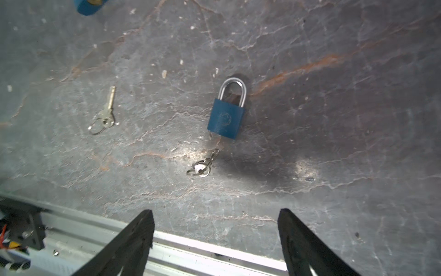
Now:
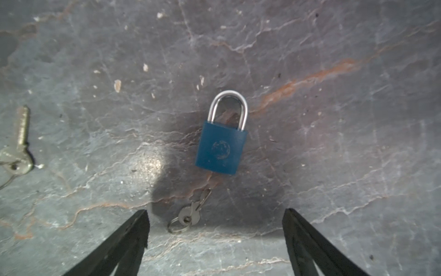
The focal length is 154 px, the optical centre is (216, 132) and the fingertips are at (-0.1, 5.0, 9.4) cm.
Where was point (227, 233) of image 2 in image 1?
[229, 188]
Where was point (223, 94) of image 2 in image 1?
[229, 80]
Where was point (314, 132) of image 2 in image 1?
[301, 113]
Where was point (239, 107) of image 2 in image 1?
[240, 90]
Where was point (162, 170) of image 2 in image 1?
[187, 133]
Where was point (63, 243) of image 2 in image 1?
[124, 177]
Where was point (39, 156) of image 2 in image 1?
[117, 117]
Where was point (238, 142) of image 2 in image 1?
[238, 115]
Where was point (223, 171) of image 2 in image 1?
[226, 135]
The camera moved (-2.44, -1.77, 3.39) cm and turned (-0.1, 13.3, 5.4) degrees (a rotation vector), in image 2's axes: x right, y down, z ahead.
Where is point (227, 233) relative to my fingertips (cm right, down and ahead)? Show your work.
In image 1: (229, 188)
Lens distortion: small
Without the rotation = (229, 188) rotated by (0.1, -13.3, -5.4) degrees = (198, 188)
Parallax in y = 188 - 233 = -45 px
Pixels from centre = 188 - 132 = 56 px
Depth = (focal length * move down - pixels from centre * move ahead) / parallax = (154 * (-1.77) - 56 * 3.39) / (-45) = (-272.58 - 189.84) / (-45) = -462.42 / (-45) = 10.3 cm
Right of the camera: about 0.7 cm
Down from the camera: about 6.3 cm
Offset = (right, down, depth) - fingertips = (0.7, 6.3, 10.3) - (-0.1, 5.0, 9.4) = (0.8, 1.3, 0.9) cm
Would closing now pinch that exact spot? maybe
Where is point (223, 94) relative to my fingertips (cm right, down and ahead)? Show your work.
In image 1: (229, 80)
Lens distortion: small
Without the rotation = (229, 80) rotated by (0.1, -13.3, -5.4) degrees = (188, 80)
Parallax in x = 188 - 223 = -35 px
Pixels from centre = 188 - 216 = -28 px
Depth = (focal length * move right - pixels from centre * move ahead) / parallax = (154 * (-2.44) - (-28) * 3.39) / (-35) = (-375.76 - (-94.92)) / (-35) = -280.84 / (-35) = 8.0 cm
Right of the camera = (x - centre x) * depth / focal length = (223 - 216) * 8.0 / 154 = 0.4 cm
Down from the camera = (y - centre y) * depth / focal length = (94 - 132) * 8.0 / 154 = -2.0 cm
Offset = (right, down, depth) - fingertips = (0.4, -2.0, 8.0) - (-0.1, 5.0, 9.4) = (0.5, -7.0, -1.4) cm
Would closing now pinch that exact spot? no
